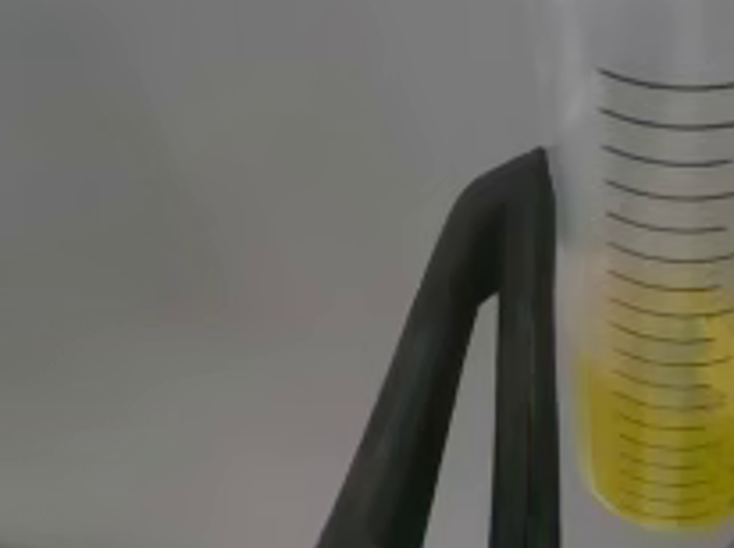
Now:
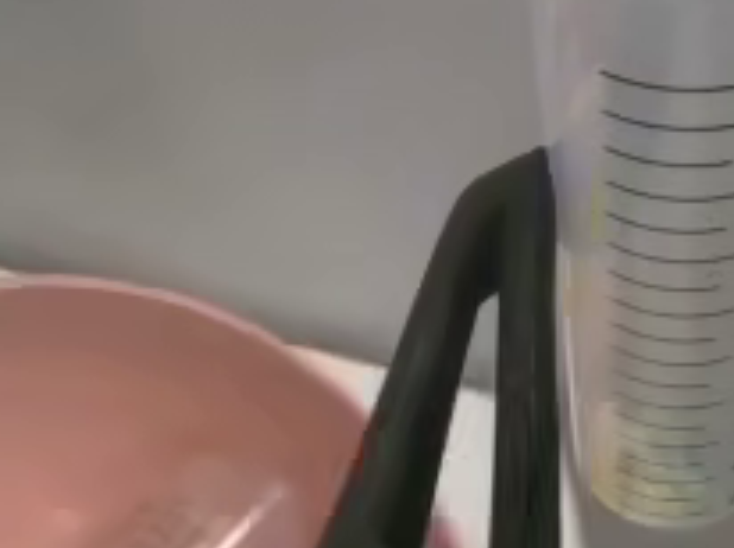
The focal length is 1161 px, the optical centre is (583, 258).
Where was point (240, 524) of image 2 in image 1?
out of view
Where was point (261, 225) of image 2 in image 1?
[297, 531]
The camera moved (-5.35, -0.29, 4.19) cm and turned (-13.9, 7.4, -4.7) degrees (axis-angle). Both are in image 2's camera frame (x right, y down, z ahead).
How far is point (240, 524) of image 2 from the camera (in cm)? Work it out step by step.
In image 1: out of view, so can't triangulate
Depth by eye ≈ 26.6 cm
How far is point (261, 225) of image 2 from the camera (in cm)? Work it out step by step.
In image 1: (297, 531)
Lens distortion: small
Corrected for the turn = (297, 531) rotated by (13.9, -7.4, 4.7) degrees = (130, 219)
Shift in x = 130 - 261 = -131 px
Pixels from centre = 130 - 583 = -453 px
Depth = (focal length * move right - pixels from centre * move ahead) / shift = (1161 * (-5.35) - (-453) * 4.19) / (-131) = (-6211.35 - (-1898.07)) / (-131) = -4313.28 / (-131) = 32.9 cm
